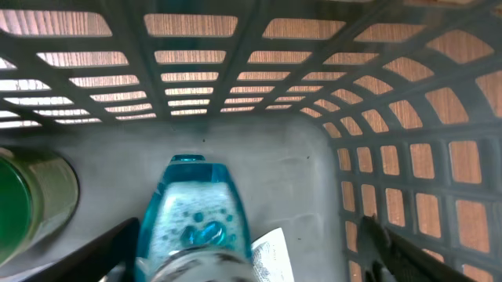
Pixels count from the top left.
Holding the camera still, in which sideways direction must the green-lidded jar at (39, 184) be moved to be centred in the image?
right

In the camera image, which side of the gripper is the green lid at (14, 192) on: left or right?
left

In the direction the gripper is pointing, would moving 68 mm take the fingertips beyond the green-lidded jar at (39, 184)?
Yes

